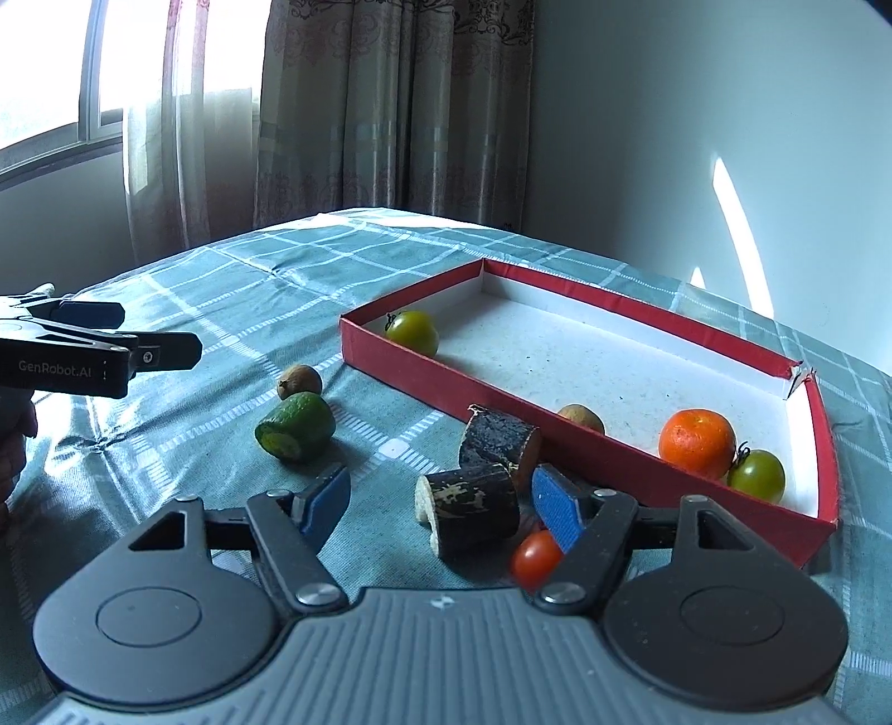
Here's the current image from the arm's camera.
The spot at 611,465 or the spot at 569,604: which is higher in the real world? The spot at 569,604.
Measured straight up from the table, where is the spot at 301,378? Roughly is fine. 0.02m.
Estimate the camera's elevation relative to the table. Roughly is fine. 0.15m.
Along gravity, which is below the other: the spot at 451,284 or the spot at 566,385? The spot at 566,385.
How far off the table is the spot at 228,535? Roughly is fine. 0.07m.
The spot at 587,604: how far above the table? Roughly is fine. 0.09m.
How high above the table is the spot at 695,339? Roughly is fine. 0.02m.
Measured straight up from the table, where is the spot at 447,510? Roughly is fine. 0.03m.
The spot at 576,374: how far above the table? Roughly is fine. 0.00m.
